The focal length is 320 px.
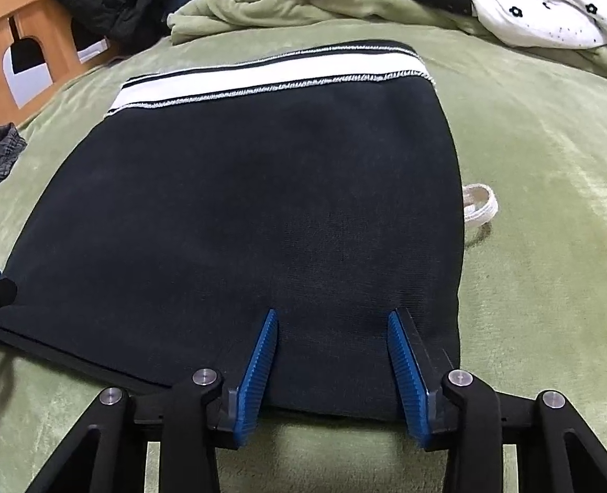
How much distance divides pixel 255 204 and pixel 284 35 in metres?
0.54

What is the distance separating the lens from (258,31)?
1.915 ft

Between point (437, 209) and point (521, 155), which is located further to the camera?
point (521, 155)

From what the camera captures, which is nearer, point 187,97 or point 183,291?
point 183,291

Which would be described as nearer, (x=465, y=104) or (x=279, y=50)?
(x=465, y=104)

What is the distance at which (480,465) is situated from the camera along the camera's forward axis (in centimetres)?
4.6

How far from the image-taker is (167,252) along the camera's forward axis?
0.14 meters

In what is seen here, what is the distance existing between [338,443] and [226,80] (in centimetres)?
24.7

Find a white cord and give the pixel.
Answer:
[478,203]

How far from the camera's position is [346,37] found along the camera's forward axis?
459 mm

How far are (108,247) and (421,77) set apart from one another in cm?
20.7

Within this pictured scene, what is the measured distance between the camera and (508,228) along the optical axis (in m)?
0.17

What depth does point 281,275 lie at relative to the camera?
12.5 cm

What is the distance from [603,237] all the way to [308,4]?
0.70m

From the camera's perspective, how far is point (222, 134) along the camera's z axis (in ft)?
0.61

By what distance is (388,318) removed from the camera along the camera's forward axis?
0.11 metres

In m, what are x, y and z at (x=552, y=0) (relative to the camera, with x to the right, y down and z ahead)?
(0.469, -0.477, 0.336)

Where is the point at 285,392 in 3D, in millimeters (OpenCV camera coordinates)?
(-7, 50, 104)
